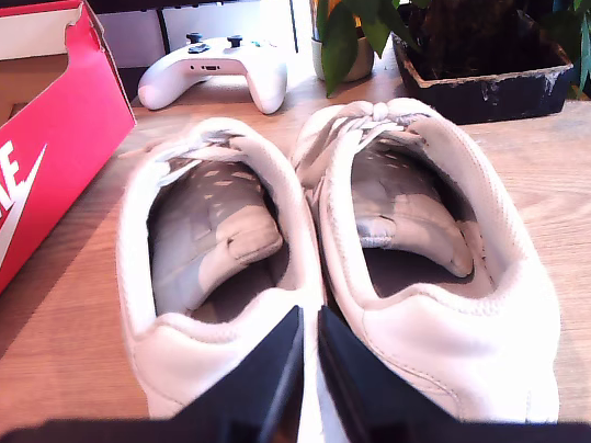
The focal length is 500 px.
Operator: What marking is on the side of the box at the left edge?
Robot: A white swoosh logo
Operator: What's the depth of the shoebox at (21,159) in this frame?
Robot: around 30.0 cm
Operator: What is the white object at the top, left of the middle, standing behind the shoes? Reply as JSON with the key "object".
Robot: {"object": "game controller"}
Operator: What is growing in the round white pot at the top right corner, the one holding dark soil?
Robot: The pot with dark soil at the top right is black and angular, not round and white.
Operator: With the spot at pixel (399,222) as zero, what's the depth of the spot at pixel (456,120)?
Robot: around 18.2 cm
